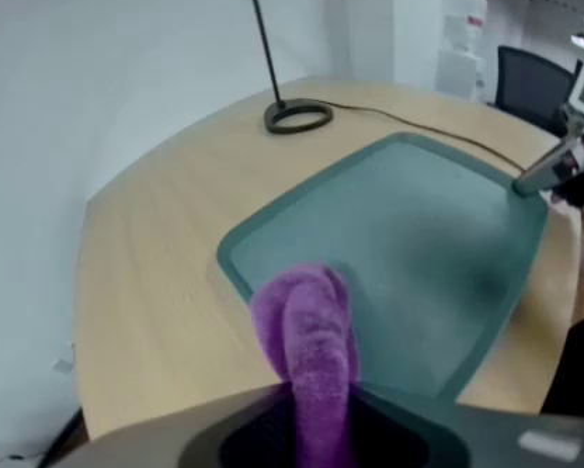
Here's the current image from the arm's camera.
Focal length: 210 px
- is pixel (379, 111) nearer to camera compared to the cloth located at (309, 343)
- no
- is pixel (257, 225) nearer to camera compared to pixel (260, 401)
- no
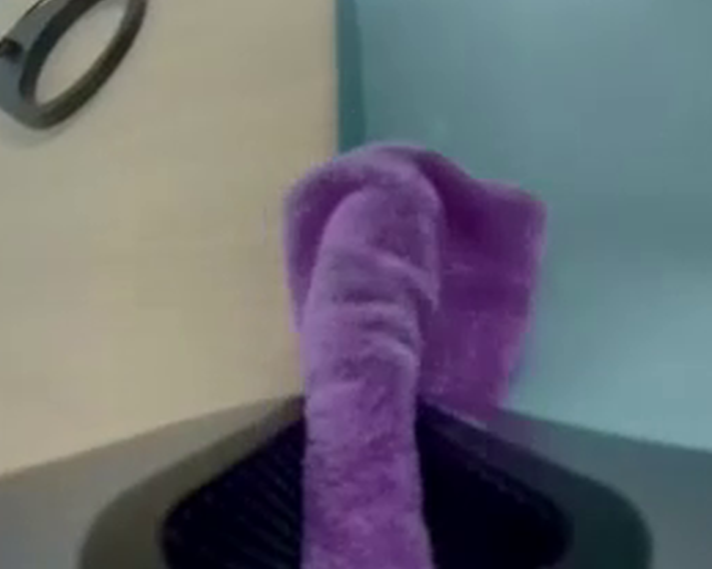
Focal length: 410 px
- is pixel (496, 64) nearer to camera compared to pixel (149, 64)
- yes
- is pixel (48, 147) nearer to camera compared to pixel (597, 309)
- no
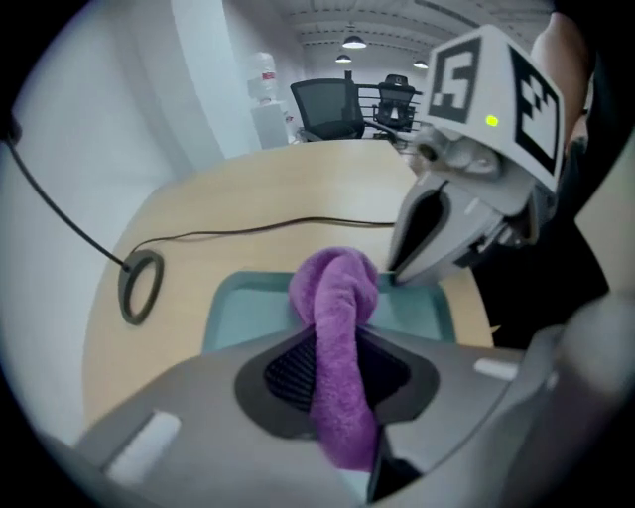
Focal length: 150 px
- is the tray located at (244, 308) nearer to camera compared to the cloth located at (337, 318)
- no
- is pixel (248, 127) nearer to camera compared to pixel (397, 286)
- no
